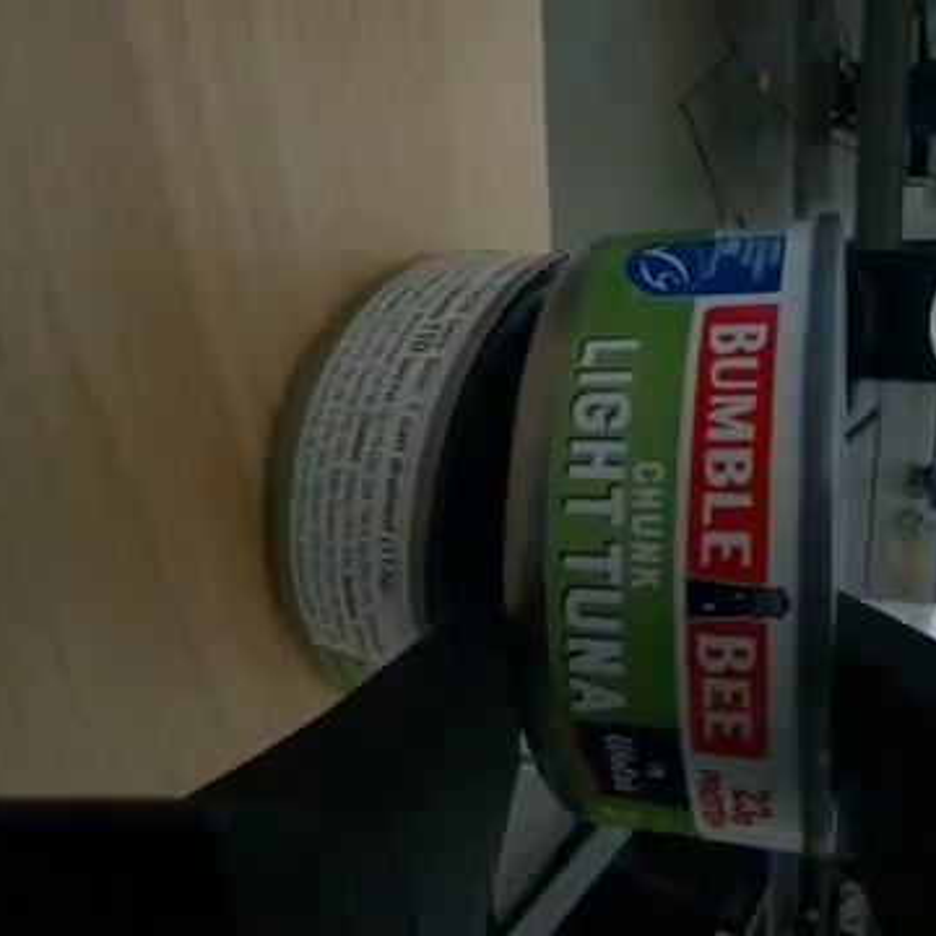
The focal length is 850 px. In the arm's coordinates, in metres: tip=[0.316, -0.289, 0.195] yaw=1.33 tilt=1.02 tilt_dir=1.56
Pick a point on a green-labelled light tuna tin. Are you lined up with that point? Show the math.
Green-labelled light tuna tin: at (682, 401)
Going straight down, the gripper lands at: (342, 552)
Gap right in the image: about -0.011 m (measured in the arm's xy plane; from this camera angle, the point appears right of the landing spot)
Gap up in the image: about 0.029 m
Image right, in the arm's axes = (cos(yaw), sin(yaw)) = (cos(1.33), sin(1.33)) = (0.238, 0.971)
Image up, in the arm's axes = (-sin(yaw), cos(yaw)) = (-0.971, 0.238)
Move = gap right * image right + gap up * image up = -0.011 * (0.238, 0.971) + 0.029 * (-0.971, 0.238) = (-0.031, -0.004) m
Goal = tip + move = (0.316, -0.289) + (-0.031, -0.004) = (0.285, -0.293) m
Distance to move = sqrt((-0.031)^2 + (-0.004)^2) = 0.031 m
Lined up (within 0.02 m)? 0.031 >= 0.02, so no
